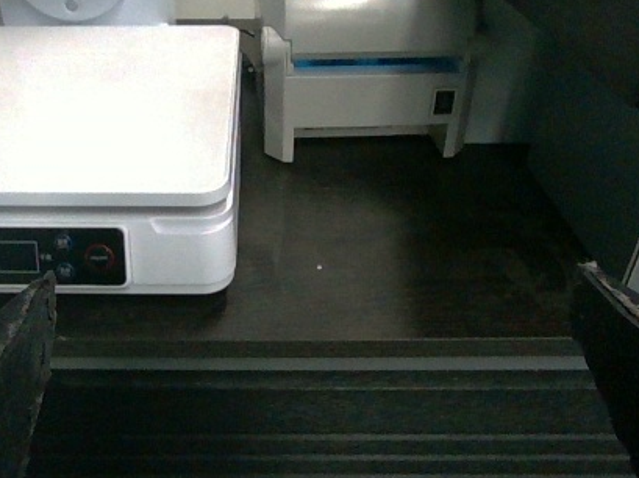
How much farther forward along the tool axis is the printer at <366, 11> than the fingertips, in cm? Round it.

Roughly 40 cm.

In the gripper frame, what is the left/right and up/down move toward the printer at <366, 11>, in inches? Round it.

To line the gripper up with the printer at <366, 11> in its own frame, it should move 3 in right and 3 in down.

